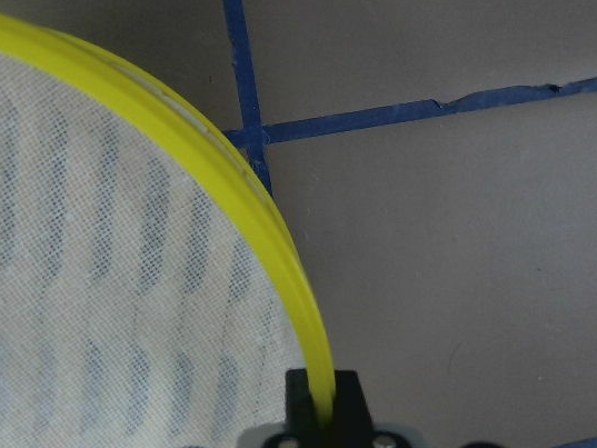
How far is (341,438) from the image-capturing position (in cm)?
12.3

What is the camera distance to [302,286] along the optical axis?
13.2 centimetres

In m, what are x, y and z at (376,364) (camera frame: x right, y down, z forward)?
(0.046, 0.084, 0.312)

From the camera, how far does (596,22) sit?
0.29m

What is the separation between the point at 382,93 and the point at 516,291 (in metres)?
0.14

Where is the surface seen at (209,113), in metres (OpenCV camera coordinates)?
(-0.047, -0.058, 0.268)

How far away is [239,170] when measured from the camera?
131 mm

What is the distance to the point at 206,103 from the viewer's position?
26.7 cm

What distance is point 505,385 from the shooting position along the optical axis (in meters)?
0.33

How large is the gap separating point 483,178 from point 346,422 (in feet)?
0.68

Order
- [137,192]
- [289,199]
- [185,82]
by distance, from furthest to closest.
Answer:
[289,199] > [185,82] > [137,192]

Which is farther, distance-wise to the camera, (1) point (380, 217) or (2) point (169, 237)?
(1) point (380, 217)

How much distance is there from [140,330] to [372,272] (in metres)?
0.17

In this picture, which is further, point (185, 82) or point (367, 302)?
point (367, 302)

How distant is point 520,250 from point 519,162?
0.171ft

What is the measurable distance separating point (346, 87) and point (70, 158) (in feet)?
0.55

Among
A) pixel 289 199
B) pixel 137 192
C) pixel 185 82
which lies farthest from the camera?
pixel 289 199

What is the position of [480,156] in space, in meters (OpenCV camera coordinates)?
(0.102, -0.038, 0.293)

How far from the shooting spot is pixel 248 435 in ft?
0.41

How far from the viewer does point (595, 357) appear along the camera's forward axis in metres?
0.33

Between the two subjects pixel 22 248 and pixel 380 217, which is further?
pixel 380 217

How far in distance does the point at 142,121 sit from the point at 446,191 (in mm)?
214

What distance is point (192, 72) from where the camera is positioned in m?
0.26
